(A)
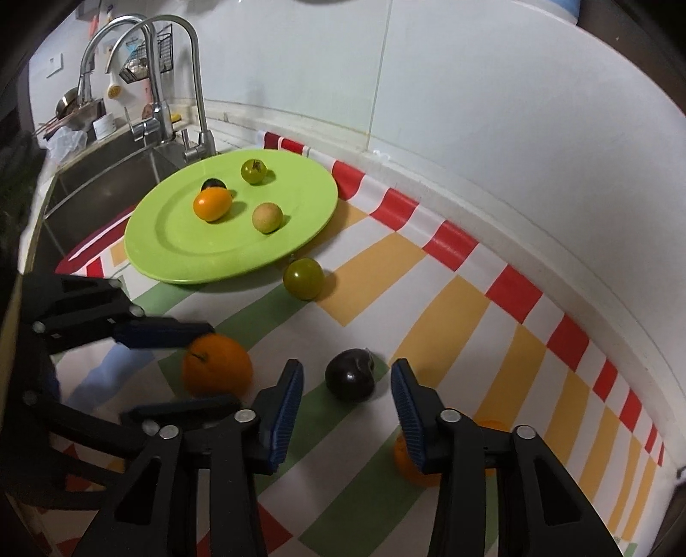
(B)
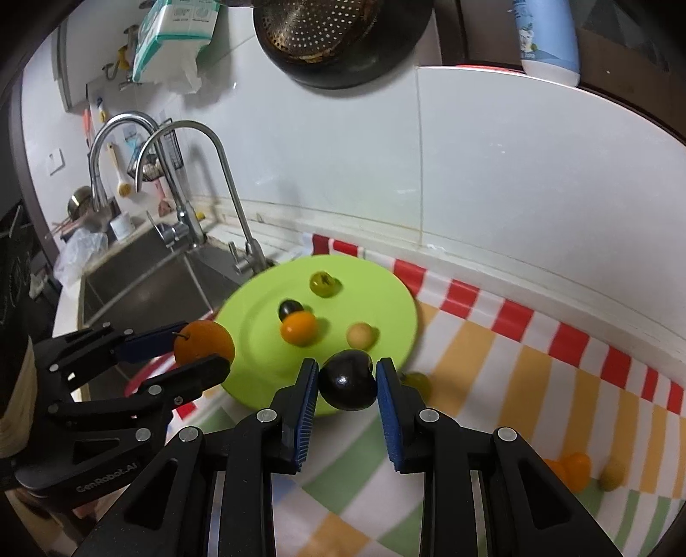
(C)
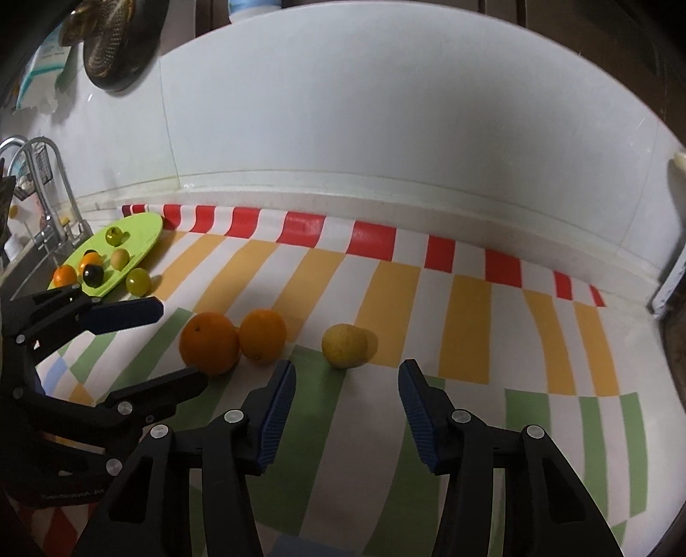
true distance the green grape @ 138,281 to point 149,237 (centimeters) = 10.0
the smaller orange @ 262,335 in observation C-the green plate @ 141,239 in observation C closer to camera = smaller orange
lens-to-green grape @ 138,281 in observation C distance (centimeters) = 19.6
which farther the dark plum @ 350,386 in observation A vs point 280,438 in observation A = dark plum @ 350,386 in observation A
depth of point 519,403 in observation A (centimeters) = 15.1
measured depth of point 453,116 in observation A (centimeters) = 17.6
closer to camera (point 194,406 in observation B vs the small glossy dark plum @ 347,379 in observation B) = small glossy dark plum @ 347,379 in observation B
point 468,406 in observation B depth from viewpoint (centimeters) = 19.3
